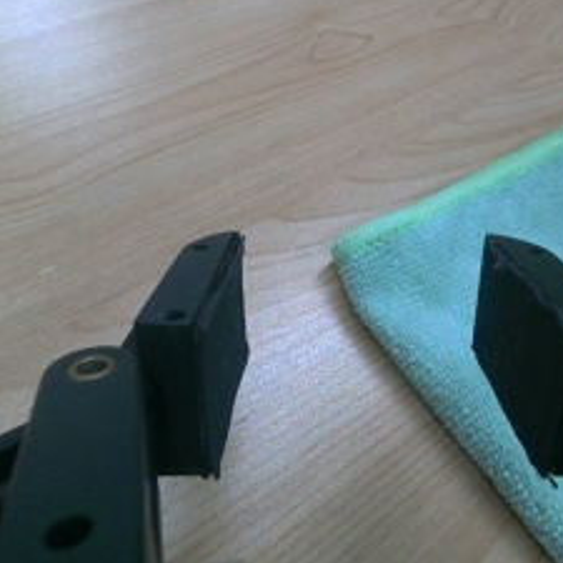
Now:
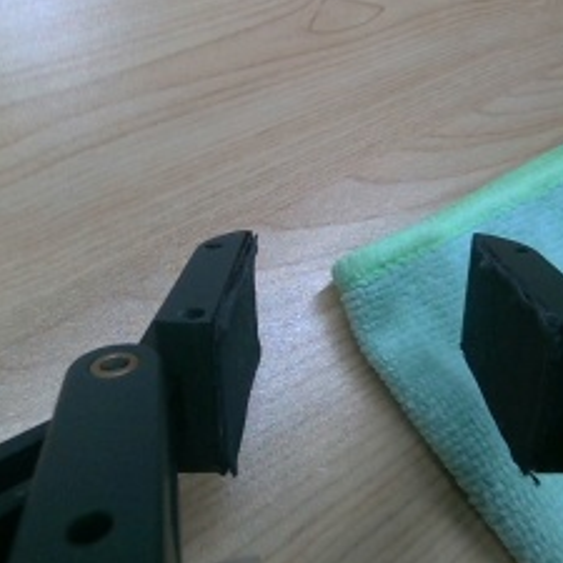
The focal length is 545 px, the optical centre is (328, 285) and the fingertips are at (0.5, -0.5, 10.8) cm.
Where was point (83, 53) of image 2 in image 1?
[127, 86]
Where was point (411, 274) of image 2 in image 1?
[394, 250]
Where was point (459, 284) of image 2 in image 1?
[433, 258]
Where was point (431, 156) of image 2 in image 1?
[414, 159]
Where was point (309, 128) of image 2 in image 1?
[310, 139]
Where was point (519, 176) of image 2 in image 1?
[485, 171]
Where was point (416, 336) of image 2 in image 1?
[400, 299]
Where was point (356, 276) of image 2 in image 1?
[349, 252]
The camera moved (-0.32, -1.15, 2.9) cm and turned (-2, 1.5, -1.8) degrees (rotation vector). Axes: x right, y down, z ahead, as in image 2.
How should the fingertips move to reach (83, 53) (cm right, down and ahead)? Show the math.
Match in image 1: (127, 86)
Lens distortion: small
Without the rotation = (127, 86) rotated by (2, -1.5, 1.8) degrees = (115, 55)
Disparity in x = 115 - 83 = 32 px
Pixels from centre = 115 - 328 = -213 px
Depth = (focal length * move right - pixels from centre * move ahead) / disparity = (545 * (-0.32) - (-213) * 2.9) / 32 = (-174.4 - (-617.7)) / 32 = 443.3 / 32 = 13.9 cm
Right of the camera = (x - centre x) * depth / focal length = (83 - 328) * 13.9 / 545 = -6.2 cm
Down from the camera = (y - centre y) * depth / focal length = (53 - 285) * 13.9 / 545 = -5.9 cm
Offset = (right, down, depth) - fingertips = (-6.2, -5.9, 13.9) - (0.5, -0.5, 10.8) = (-6.7, -5.4, 3.1) cm
If I closed now, would that point be between the fingertips? no
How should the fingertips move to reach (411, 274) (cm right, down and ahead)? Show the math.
Match in image 1: (394, 250)
Lens distortion: small
Without the rotation = (394, 250) rotated by (2, -1.5, 1.8) degrees = (381, 233)
Disparity in y = 233 - 274 = -41 px
Pixels from centre = 233 - 285 = -52 px
Depth = (focal length * move down - pixels from centre * move ahead) / disparity = (545 * (-1.15) - (-52) * 2.9) / (-41) = (-626.75 - (-150.8)) / (-41) = -475.95 / (-41) = 11.6 cm
Right of the camera = (x - centre x) * depth / focal length = (411 - 328) * 11.6 / 545 = 1.8 cm
Down from the camera = (y - centre y) * depth / focal length = (274 - 285) * 11.6 / 545 = -0.2 cm
Offset = (right, down, depth) - fingertips = (1.8, -0.2, 11.6) - (0.5, -0.5, 10.8) = (1.3, 0.3, 0.8) cm
If I closed now, would that point be between the fingertips? maybe
